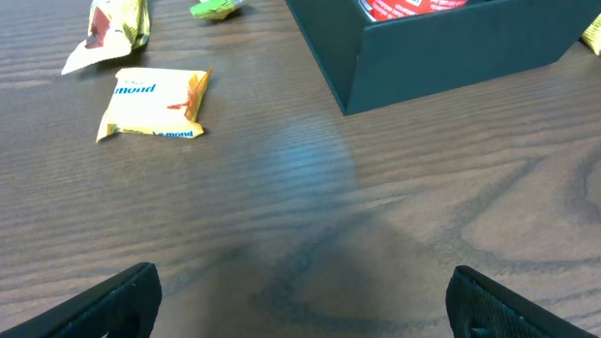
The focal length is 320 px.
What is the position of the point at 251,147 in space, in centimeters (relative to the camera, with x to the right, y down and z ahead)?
(-3.6, -1.5, 22.7)

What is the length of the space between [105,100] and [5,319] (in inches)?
6.21

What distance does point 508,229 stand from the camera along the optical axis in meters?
0.198

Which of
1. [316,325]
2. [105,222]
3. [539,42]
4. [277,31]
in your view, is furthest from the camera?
[277,31]

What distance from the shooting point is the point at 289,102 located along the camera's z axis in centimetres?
25.0

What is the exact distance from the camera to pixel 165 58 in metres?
0.275

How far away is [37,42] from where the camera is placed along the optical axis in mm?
284

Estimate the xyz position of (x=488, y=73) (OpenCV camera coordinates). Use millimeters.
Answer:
(152, -78, 253)

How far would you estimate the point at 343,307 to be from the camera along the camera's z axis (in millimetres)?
174

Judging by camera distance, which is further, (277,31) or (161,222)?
(277,31)

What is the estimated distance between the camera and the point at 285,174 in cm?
21.6

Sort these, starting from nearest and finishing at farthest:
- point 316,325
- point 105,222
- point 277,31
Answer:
point 316,325, point 105,222, point 277,31

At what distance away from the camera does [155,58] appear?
27.4 centimetres

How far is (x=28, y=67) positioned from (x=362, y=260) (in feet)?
1.034

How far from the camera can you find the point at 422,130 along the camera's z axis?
0.779ft

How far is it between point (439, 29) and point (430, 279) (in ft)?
0.493

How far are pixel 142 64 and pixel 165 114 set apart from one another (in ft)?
0.297

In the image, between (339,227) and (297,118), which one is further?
(297,118)

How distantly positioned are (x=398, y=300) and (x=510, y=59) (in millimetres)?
207

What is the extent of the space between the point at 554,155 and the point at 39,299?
0.346m

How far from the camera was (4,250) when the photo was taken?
18.7 cm

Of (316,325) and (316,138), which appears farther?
(316,138)

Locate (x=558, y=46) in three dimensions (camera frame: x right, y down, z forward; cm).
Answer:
(21.1, -10.0, 25.4)
